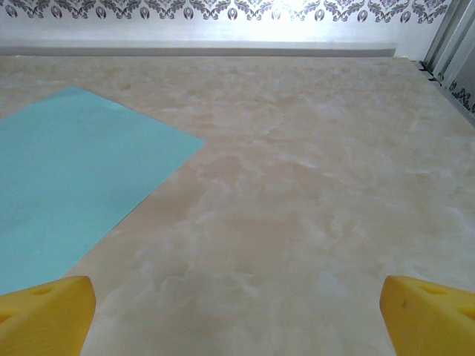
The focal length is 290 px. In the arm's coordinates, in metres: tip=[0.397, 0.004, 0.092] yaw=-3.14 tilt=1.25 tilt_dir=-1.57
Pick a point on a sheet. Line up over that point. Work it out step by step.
Sheet: pixel (74, 178)
Where the gripper would land: below the picture
Gap right in the picture ≈ -0.135 m
Gap up in the picture ≈ 0.130 m
Picture right, in the arm's axes = (cos(yaw), sin(yaw)) = (cos(-3.14), sin(-3.14)) = (-1.000, -0.002)
Picture up, in the arm's axes = (-sin(yaw), cos(yaw)) = (0.002, -1.000)
Move = gap right * picture right + gap up * picture up = -0.135 * (-1.000, -0.002) + 0.130 * (0.002, -1.000) = (0.135, -0.130) m
Goal = tip + move = (0.397, 0.004) + (0.135, -0.130) = (0.532, -0.126) m
Distance to move = sqrt(0.135^2 + (-0.130)^2) = 0.187 m
Lined up to begin with (within 0.02 m)? 0.187 >= 0.02, so no
